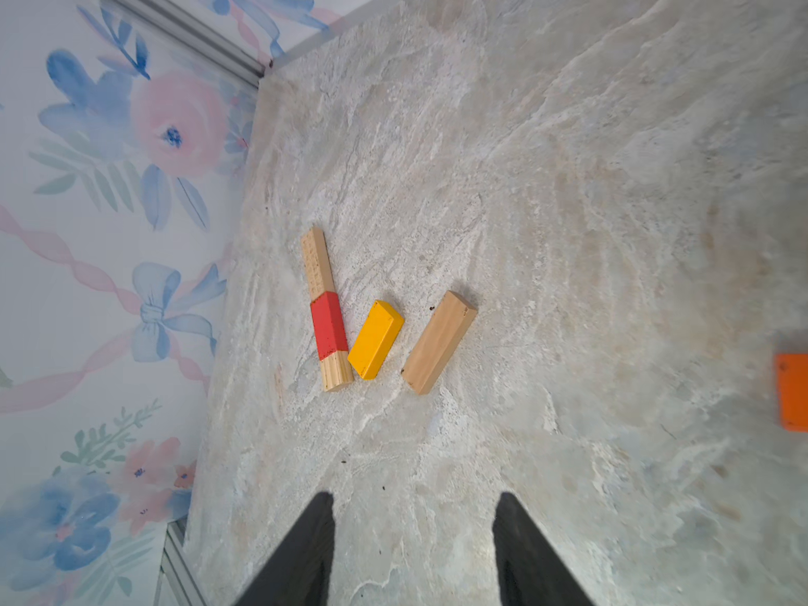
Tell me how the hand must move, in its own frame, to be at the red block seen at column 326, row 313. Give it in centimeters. 9.4 centimeters left, then 7.1 centimeters down, then 25.2 centimeters forward.
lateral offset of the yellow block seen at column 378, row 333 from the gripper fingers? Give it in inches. 1.4 inches left.
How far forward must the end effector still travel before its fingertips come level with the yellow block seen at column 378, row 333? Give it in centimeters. About 20.2 centimeters.
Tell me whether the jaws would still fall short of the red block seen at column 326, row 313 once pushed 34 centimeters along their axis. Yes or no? No.
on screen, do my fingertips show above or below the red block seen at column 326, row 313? Below.
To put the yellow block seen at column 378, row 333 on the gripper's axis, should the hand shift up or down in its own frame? Down.
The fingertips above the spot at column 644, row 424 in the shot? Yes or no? No.
